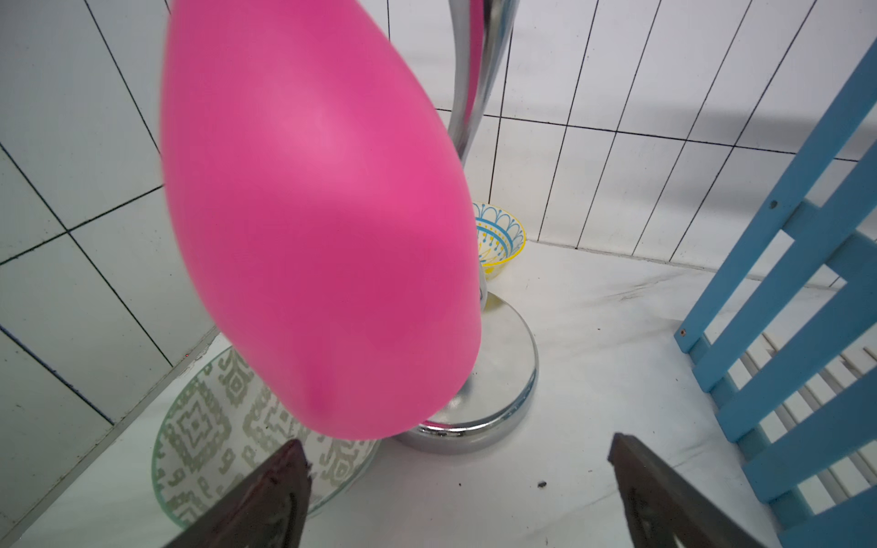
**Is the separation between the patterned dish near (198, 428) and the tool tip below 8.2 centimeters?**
No.

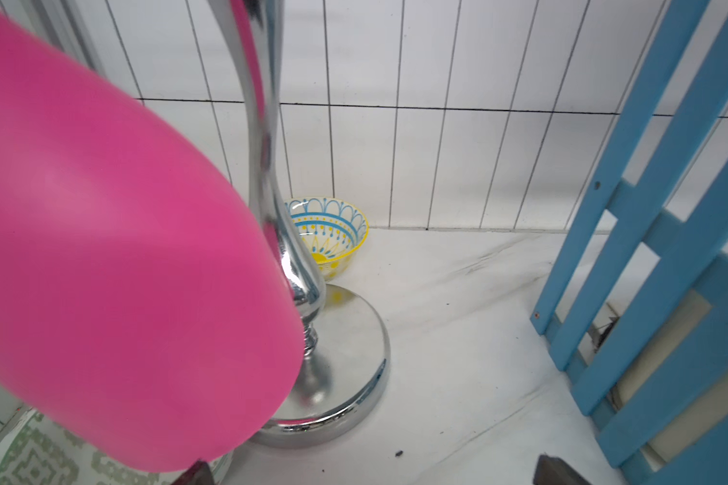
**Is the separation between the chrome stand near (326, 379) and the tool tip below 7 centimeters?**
No.

